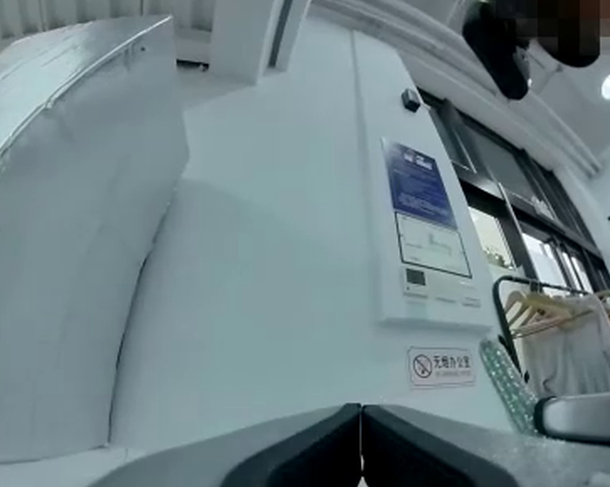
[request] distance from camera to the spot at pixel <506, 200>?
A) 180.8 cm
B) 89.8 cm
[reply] A) 180.8 cm
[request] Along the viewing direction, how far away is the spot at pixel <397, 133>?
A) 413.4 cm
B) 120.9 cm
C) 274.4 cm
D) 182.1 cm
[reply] B) 120.9 cm
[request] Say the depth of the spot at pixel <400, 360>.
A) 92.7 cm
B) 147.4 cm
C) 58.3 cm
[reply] C) 58.3 cm
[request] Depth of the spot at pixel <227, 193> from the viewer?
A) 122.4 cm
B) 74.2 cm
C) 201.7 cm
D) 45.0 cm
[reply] B) 74.2 cm
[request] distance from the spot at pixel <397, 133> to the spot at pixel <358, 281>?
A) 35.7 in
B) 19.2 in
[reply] A) 35.7 in
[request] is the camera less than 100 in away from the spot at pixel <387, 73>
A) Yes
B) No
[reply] A) Yes
